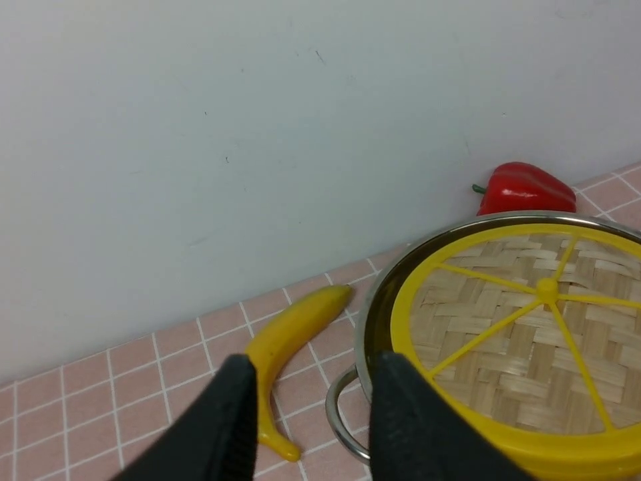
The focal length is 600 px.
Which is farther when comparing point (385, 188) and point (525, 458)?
point (385, 188)

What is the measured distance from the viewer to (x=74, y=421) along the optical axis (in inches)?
21.46

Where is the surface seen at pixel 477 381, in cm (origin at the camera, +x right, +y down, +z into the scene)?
(10.2, 9.2, 39.7)

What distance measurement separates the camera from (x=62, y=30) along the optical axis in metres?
0.420

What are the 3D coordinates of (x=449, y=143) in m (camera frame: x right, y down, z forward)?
(0.123, -0.093, 0.585)

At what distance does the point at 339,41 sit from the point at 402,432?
439 millimetres

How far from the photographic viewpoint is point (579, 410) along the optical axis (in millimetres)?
369

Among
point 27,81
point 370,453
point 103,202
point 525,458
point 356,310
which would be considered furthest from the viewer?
point 356,310

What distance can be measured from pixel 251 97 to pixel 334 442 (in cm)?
28.9

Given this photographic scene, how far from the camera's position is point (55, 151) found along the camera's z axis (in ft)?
1.548

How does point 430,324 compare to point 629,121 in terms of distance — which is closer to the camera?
point 430,324

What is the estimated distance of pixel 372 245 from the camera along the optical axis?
2.081ft

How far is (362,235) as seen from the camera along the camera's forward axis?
621 millimetres

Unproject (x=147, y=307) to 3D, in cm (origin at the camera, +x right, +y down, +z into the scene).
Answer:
(-17.2, 6.7, 59.5)

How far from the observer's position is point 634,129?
65.2 cm

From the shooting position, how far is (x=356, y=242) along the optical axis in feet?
2.048

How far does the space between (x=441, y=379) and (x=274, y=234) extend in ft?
0.786

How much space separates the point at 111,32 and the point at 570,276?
0.373 meters

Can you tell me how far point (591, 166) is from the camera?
66.5 centimetres

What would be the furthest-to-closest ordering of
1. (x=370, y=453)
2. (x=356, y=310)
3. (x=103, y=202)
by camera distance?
(x=356, y=310)
(x=103, y=202)
(x=370, y=453)

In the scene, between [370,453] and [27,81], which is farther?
[27,81]

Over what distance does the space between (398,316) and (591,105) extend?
323 mm

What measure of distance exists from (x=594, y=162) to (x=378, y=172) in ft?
0.836
